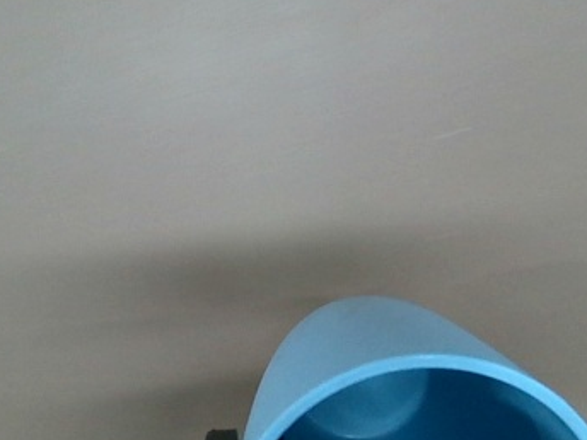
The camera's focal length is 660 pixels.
the spot at pixel (449,212) z-depth: 272 mm.
the spot at pixel (458,229) depth: 273 mm.
shallower of the spot at pixel (529,415) and the spot at pixel (43,57): The spot at pixel (529,415).
sensor-to-spot at pixel (226,225) distance: 269 mm.
direct distance the spot at pixel (449,212)–the spot at pixel (200,306): 110 mm.
depth to the spot at pixel (200,306): 274 mm.
distance from camera to the spot at pixel (289,324): 276 mm.
the spot at pixel (226,225) to the spot at pixel (289,324) dist: 49 mm.
